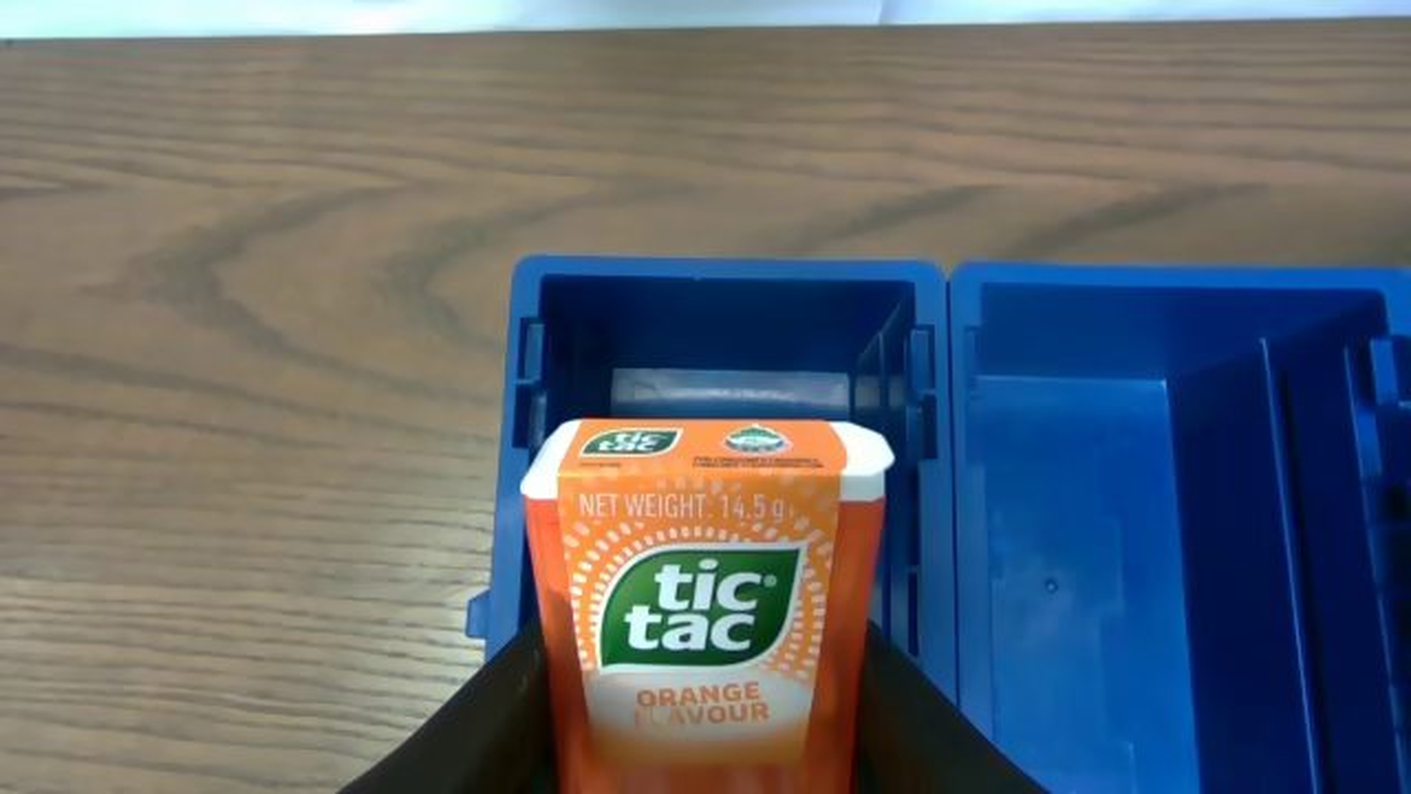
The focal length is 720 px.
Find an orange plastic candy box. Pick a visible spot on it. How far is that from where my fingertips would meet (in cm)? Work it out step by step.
Where the fingertips would meet: at (691, 663), depth ≈ 9.6 cm
Orange plastic candy box: at (708, 519), depth ≈ 6.5 cm
Ahead = object depth − fingertip depth = 6.5 − 9.6 = -3.1 cm
Right of the fingertips ≈ 0.1 cm
Down from the fingertips ≈ -2.5 cm
Distance = √(ahead² + right² + down²) = √((-3.1)² + 0.1² + (-2.5)²) = 4.0 cm
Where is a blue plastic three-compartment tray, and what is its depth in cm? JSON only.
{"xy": [1143, 417], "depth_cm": 22.6}
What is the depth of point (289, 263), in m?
0.262
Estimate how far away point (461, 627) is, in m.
0.232
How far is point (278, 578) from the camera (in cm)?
24.0
